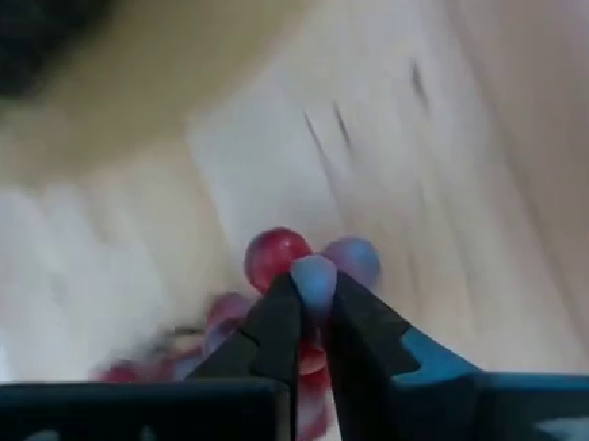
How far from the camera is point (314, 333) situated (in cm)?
9.4

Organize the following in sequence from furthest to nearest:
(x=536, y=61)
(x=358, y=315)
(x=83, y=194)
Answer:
(x=83, y=194)
(x=536, y=61)
(x=358, y=315)

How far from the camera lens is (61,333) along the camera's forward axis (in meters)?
0.188

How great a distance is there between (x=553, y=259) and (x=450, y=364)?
0.090 m

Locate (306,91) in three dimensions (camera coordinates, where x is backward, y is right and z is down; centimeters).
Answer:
(-14.8, 0.4, -4.4)

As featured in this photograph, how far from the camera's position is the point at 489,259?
0.457 feet

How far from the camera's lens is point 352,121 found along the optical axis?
0.478ft

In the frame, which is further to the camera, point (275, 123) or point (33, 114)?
point (33, 114)

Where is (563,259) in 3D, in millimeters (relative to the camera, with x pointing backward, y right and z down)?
(-134, 79, 11)

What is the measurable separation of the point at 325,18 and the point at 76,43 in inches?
3.64

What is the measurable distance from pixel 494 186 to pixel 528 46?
0.041 m

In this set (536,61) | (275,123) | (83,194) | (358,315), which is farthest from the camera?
(83,194)

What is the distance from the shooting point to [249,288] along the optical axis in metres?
0.161

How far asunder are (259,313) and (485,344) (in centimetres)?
9.3

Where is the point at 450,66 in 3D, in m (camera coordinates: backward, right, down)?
(-0.136, 0.047, -0.047)

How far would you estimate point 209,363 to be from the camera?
63 mm

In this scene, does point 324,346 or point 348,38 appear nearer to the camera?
point 324,346

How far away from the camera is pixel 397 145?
5.62 inches

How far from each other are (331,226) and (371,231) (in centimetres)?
1.4

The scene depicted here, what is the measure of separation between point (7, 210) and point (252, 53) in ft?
0.436

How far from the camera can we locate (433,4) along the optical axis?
136 millimetres

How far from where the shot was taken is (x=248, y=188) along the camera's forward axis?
15.8cm

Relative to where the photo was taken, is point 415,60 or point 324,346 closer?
point 324,346
